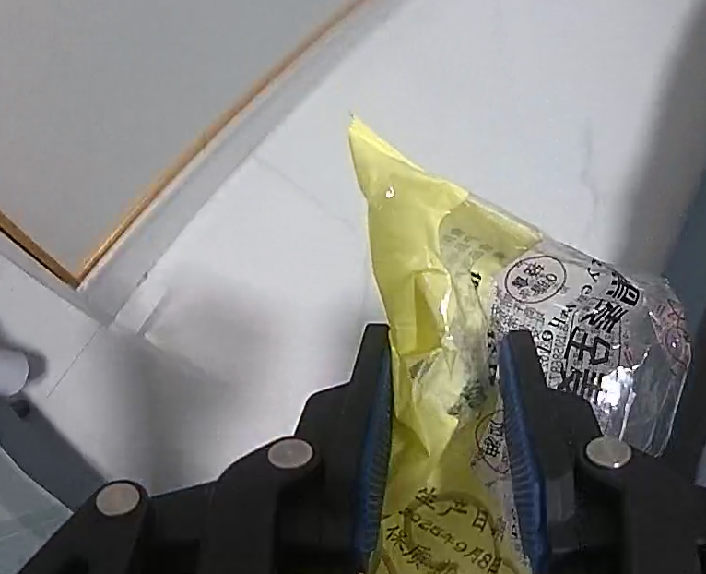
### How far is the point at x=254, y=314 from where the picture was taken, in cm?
70.7cm

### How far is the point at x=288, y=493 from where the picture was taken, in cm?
7.6cm

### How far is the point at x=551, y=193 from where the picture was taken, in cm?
79.1cm

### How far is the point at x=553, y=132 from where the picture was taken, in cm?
82.5cm

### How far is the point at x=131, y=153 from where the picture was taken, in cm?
48.5cm

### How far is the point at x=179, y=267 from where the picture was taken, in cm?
71.5cm

